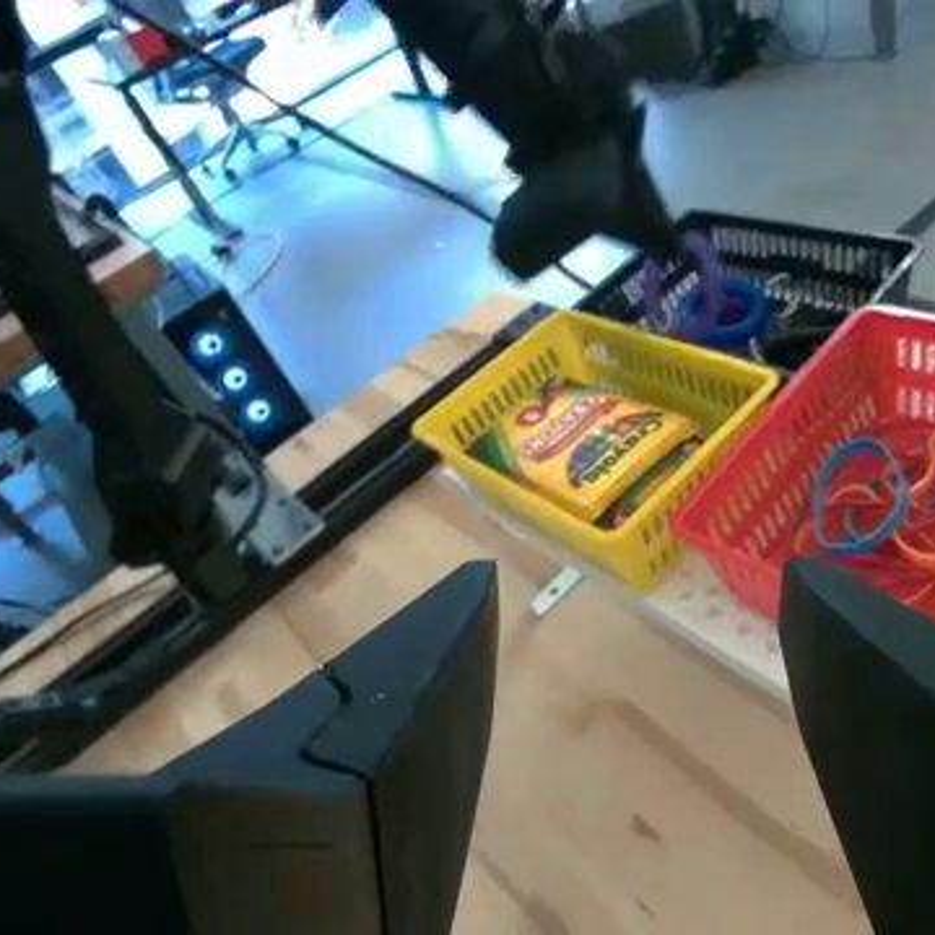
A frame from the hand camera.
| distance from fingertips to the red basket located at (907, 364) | 31.0 cm. |
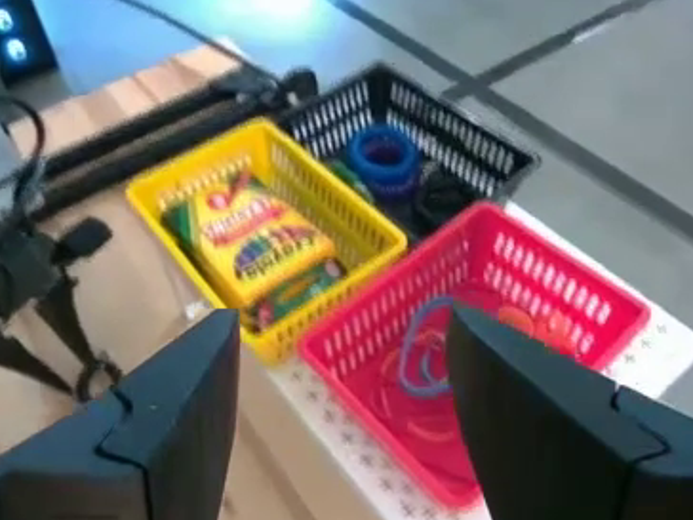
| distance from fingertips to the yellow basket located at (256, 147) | 34.5 cm. |
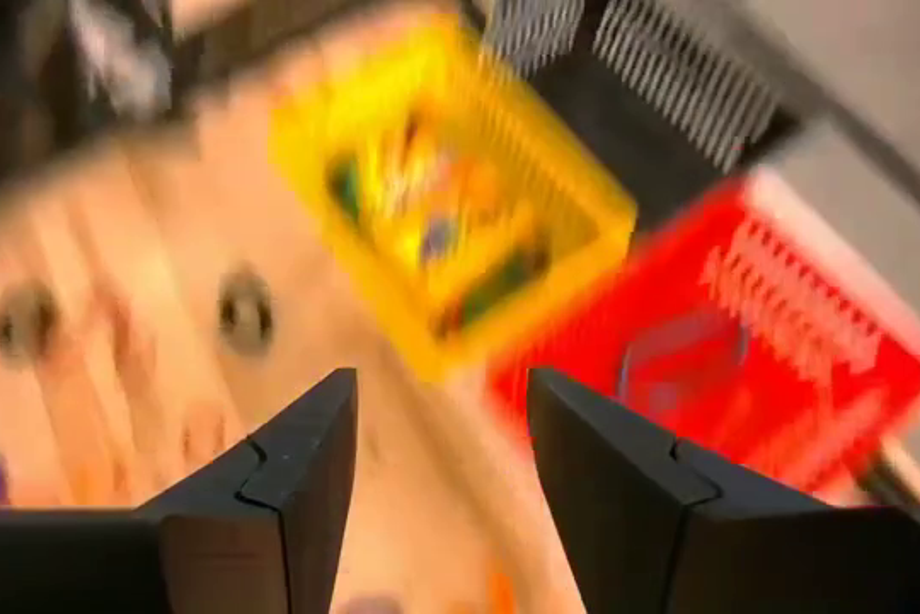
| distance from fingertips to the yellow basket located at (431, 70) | 24.2 cm. |
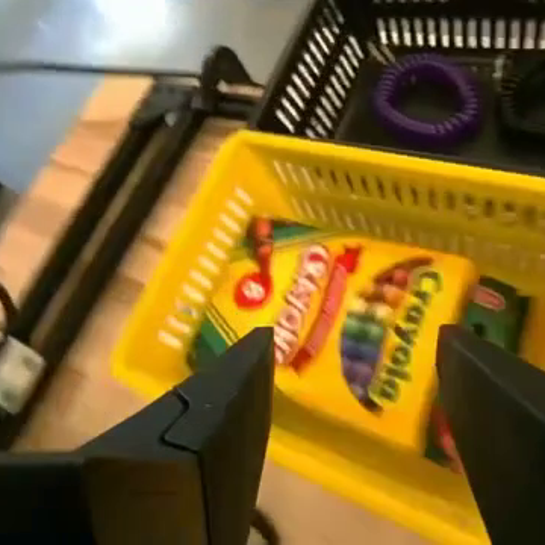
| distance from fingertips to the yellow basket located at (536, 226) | 9.8 cm. |
